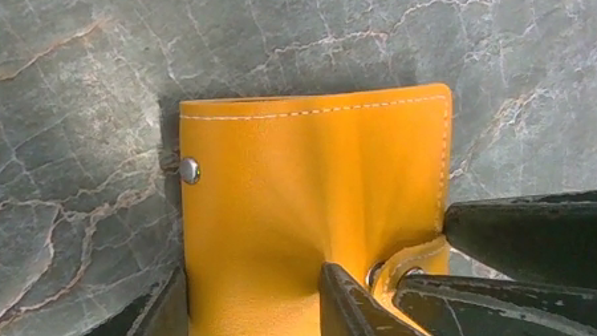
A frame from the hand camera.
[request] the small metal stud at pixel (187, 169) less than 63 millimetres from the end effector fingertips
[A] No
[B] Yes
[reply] B
